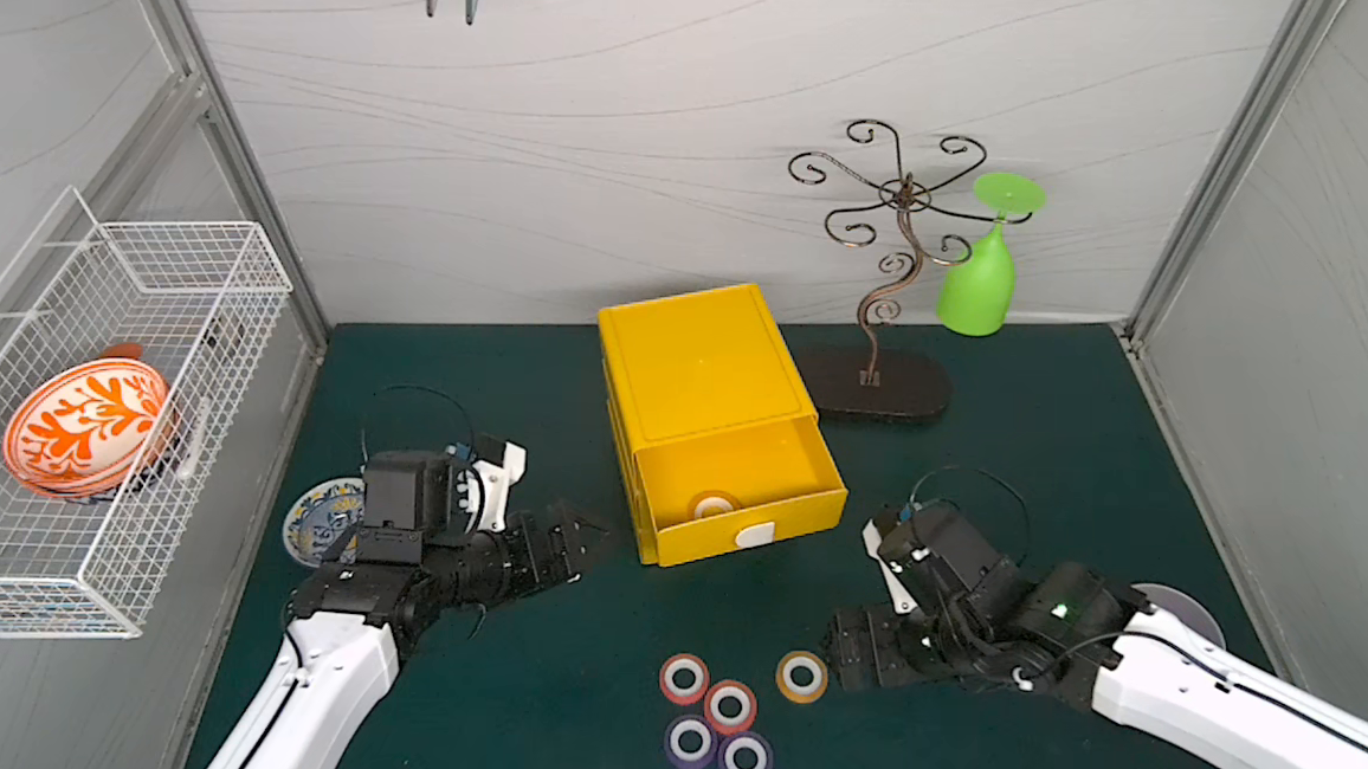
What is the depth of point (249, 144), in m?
1.035
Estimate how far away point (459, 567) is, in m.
0.687
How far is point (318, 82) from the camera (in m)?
0.977
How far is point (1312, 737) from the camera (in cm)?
46.3
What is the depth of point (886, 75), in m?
0.980
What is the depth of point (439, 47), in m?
0.941
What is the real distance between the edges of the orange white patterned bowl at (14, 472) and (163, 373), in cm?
12.0
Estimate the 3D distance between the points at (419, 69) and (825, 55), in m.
0.455
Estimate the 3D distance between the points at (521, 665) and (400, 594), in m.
0.373
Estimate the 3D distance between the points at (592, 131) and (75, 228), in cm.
52.3
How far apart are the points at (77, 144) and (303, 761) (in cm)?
64.0
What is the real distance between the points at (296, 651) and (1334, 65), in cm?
111.7
